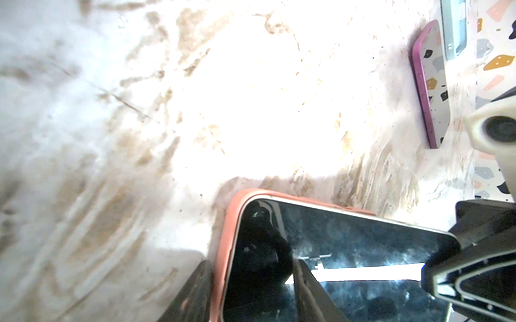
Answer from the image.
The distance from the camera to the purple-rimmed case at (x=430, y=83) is 22 cm.
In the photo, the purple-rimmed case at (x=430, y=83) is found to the right of the gripper.
